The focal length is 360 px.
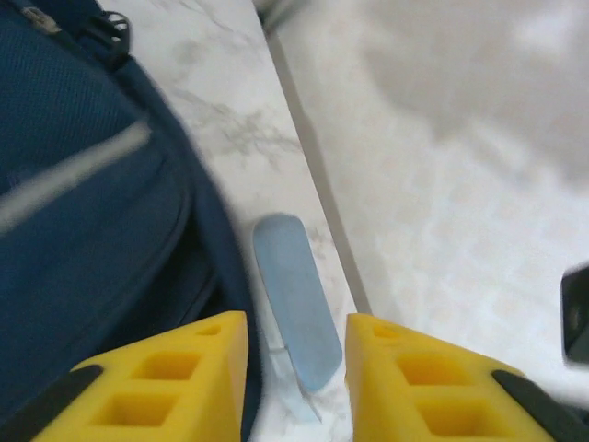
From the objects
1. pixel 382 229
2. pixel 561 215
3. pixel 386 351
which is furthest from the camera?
pixel 382 229

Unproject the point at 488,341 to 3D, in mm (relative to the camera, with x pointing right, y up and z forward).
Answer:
(218, -136, 399)

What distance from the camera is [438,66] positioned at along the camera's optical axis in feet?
1.294

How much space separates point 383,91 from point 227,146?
0.207 meters

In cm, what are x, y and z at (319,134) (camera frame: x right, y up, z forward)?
(3.8, 12.2, 52.3)

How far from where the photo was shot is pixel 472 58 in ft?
1.214

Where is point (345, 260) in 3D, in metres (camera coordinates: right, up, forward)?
(0.073, -0.057, 0.501)

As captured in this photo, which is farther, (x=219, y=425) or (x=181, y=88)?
(x=181, y=88)

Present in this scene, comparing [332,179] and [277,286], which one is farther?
[332,179]

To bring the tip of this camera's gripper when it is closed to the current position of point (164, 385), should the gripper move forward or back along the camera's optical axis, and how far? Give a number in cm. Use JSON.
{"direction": "back", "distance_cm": 3.5}

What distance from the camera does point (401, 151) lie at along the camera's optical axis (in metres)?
0.439

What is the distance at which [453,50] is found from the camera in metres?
0.381

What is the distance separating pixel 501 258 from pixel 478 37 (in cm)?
22.9

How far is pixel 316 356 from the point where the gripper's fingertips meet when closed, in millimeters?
268

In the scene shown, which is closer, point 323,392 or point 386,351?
point 386,351

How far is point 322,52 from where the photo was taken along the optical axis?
502mm

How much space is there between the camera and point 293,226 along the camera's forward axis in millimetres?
367

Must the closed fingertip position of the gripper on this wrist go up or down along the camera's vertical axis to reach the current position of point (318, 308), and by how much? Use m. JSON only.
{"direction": "down", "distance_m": 0.061}

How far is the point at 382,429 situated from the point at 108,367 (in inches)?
2.01

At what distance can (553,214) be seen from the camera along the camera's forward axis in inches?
13.41

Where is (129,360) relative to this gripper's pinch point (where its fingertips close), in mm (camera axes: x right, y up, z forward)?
(-32, 3, -28)

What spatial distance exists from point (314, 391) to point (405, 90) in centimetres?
34.6

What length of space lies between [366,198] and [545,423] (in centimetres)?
43.9

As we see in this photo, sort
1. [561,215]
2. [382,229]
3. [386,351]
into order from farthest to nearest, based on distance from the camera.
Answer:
[382,229] > [561,215] > [386,351]

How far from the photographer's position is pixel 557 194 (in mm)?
336

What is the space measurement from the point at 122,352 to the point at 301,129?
19.19 inches

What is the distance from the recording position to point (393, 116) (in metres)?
0.440
